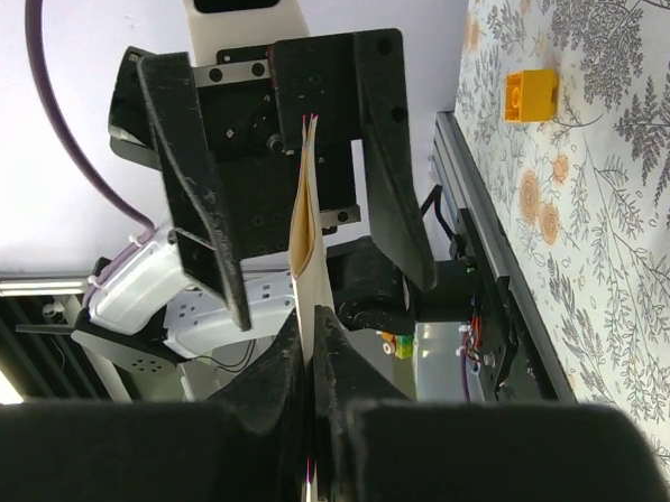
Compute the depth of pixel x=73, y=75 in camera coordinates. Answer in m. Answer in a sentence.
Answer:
The camera is 0.636 metres from pixel x=73, y=75.
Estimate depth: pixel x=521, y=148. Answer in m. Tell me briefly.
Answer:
Around 0.379 metres.
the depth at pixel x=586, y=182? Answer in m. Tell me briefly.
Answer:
About 0.280 metres from the camera.
